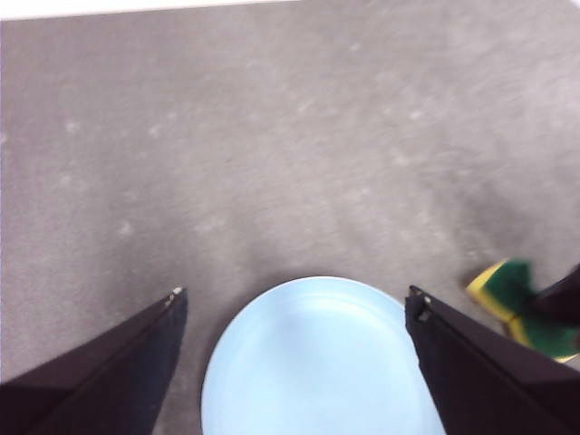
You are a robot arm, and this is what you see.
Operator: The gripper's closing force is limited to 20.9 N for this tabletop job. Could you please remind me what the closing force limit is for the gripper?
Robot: The gripper's closing force limit is 20.9 N.
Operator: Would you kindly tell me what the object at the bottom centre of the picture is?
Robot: A plate
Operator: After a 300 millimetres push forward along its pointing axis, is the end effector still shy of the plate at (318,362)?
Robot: No.
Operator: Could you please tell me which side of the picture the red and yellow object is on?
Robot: Right side, but it's green and yellow.
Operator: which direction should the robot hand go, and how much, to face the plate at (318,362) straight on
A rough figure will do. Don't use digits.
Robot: Right seventeen millimetres / down one hundred sixty-three millimetres.
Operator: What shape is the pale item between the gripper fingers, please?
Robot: Round
